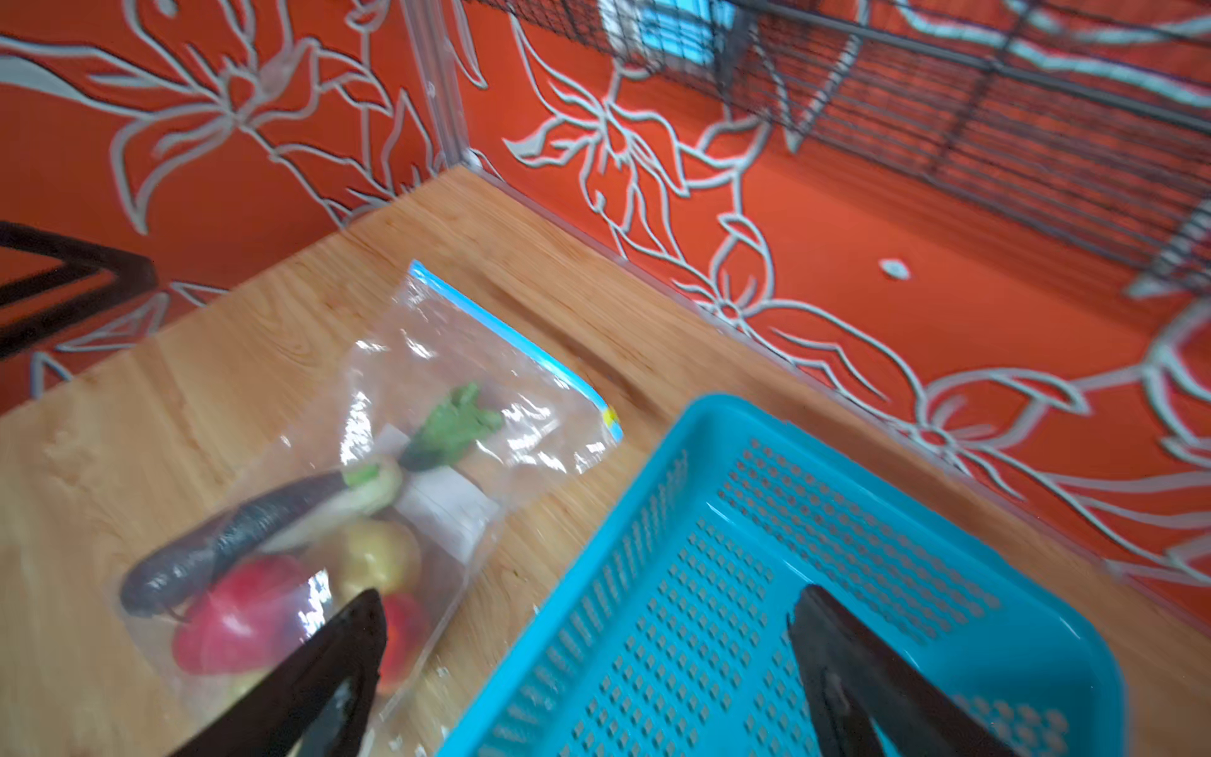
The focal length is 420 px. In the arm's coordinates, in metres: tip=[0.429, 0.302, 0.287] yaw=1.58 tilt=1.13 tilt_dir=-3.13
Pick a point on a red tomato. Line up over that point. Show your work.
Red tomato: at (241, 629)
Spot straight below the gripper: (591, 684)
Error right in the image ≈ -0.214 m
Error up in the image ≈ 0.023 m
Image right, in the arm's axes = (cos(yaw), sin(yaw)) = (cos(1.58), sin(1.58)) = (-0.009, 1.000)
Image up, in the arm's axes = (-sin(yaw), cos(yaw)) = (-1.000, -0.009)
Move = error right × image right + error up × image up = -0.214 × (-0.009, 1.000) + 0.023 × (-1.000, -0.009) = (-0.021, -0.214) m
Target = tip + move = (0.429, 0.302) + (-0.021, -0.214) = (0.408, 0.088) m
Length of the move = √((-0.021)² + (-0.214)²) = 0.215 m
Lined up before the move (within 0.02 m)? 0.215 ≥ 0.02, so no
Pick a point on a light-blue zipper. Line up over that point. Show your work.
Light-blue zipper: at (549, 366)
Spot straight below the gripper: (591, 684)
Error right in the image ≈ -0.037 m
Error up in the image ≈ 0.216 m
Image right, in the arm's axes = (cos(yaw), sin(yaw)) = (cos(1.58), sin(1.58)) = (-0.009, 1.000)
Image up, in the arm's axes = (-sin(yaw), cos(yaw)) = (-1.000, -0.009)
Move = error right × image right + error up × image up = -0.037 × (-0.009, 1.000) + 0.216 × (-1.000, -0.009) = (-0.216, -0.039) m
Target = tip + move = (0.429, 0.302) + (-0.216, -0.039) = (0.213, 0.263) m
Length of the move = √((-0.216)² + (-0.039)²) = 0.219 m
Lined up before the move (within 0.02 m)? 0.219 ≥ 0.02, so no
